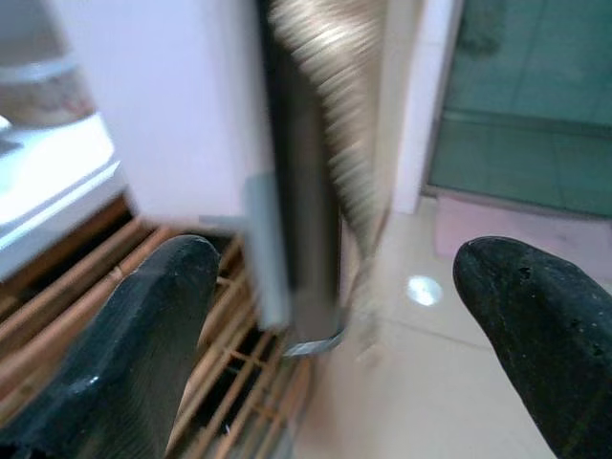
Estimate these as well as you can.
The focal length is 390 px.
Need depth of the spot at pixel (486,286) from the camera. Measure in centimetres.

It's roughly 8.7 centimetres from the lens.

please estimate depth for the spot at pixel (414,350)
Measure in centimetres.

I'd say 91.1 centimetres.

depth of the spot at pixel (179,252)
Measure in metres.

That's 0.087 metres.

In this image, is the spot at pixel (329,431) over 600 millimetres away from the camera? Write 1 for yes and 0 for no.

1

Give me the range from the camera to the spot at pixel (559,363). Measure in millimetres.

The spot at pixel (559,363) sits about 66 millimetres away.

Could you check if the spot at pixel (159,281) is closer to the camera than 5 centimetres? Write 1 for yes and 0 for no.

0

